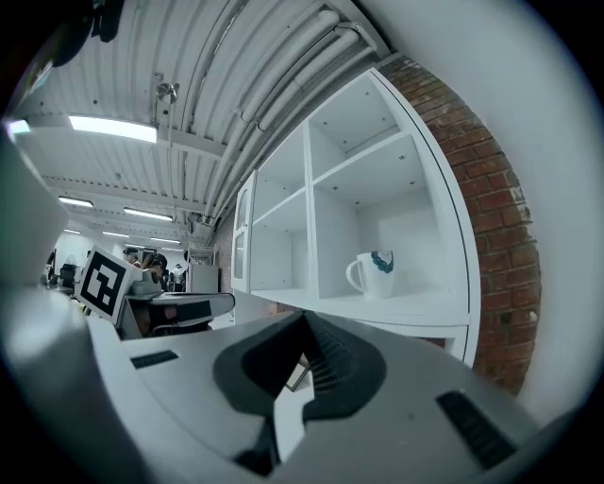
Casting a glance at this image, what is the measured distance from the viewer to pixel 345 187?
37.8 centimetres

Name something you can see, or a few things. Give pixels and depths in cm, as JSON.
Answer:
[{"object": "cup", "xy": [377, 274], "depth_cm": 25.5}]

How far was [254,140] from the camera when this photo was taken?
111.6 centimetres

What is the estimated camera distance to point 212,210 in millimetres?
2656

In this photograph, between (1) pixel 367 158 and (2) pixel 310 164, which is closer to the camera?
(1) pixel 367 158

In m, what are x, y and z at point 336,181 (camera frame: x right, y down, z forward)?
(0.086, -0.158, 0.354)

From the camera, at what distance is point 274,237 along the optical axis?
0.74 m

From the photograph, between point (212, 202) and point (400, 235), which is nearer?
point (400, 235)

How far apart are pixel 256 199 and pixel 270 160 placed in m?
0.22

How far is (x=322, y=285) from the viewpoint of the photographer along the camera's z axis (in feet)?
1.06

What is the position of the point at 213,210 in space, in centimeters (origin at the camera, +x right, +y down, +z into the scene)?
(-186.7, -65.6, 264.0)

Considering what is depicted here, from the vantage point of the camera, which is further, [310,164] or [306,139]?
[306,139]

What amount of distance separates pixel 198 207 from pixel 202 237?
1774mm

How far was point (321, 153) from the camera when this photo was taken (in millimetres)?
436

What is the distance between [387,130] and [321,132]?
0.889 ft

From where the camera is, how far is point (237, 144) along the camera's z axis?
1153mm

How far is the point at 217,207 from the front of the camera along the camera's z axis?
2349mm

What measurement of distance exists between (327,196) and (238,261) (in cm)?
63.7
